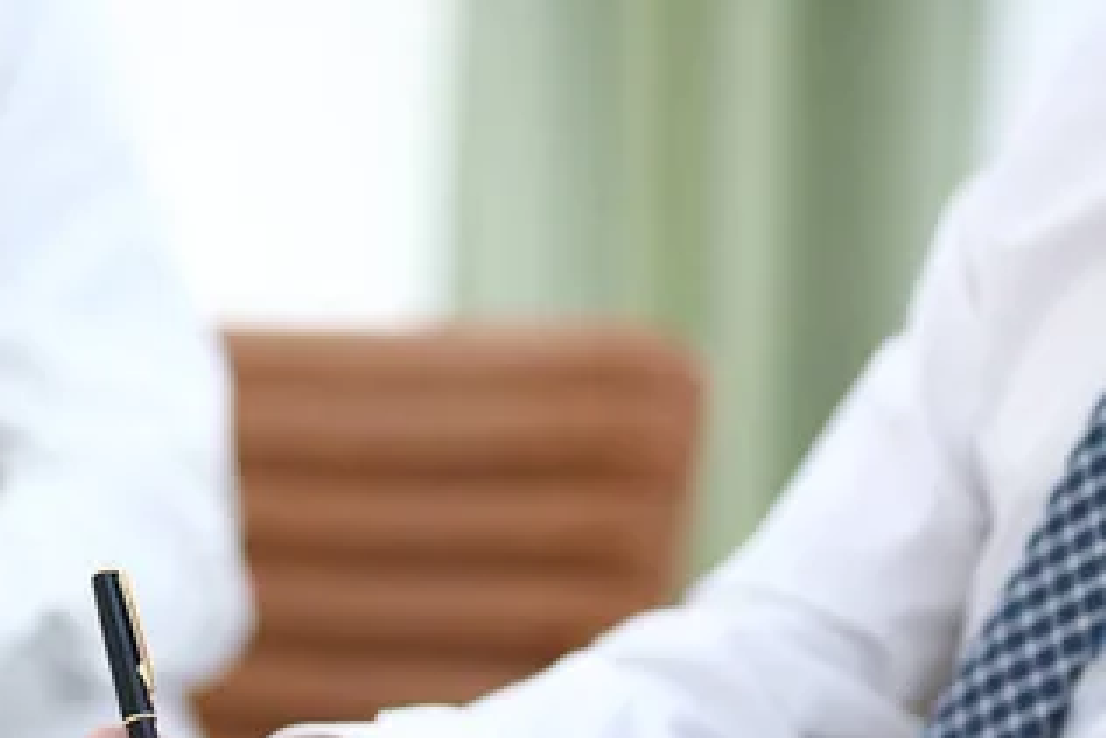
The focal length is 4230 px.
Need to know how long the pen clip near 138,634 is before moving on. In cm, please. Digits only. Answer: 4
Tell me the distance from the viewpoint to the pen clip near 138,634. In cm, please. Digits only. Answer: 134
